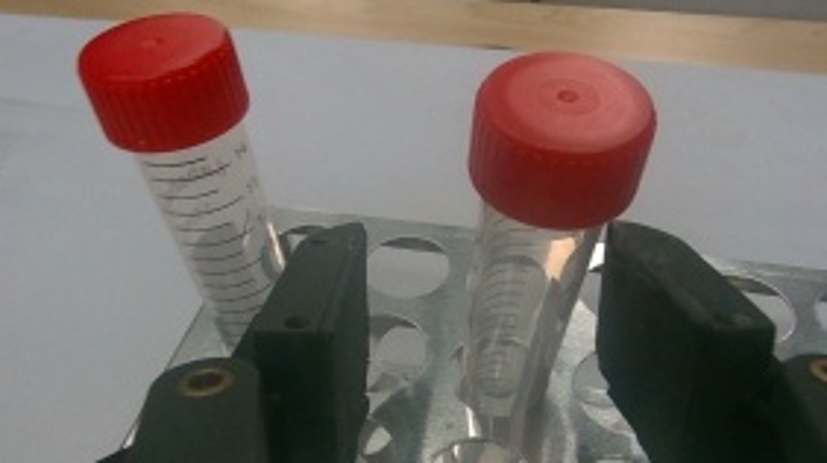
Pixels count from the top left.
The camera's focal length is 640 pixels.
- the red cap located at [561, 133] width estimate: 1.9 cm
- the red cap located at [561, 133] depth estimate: 6.9 cm
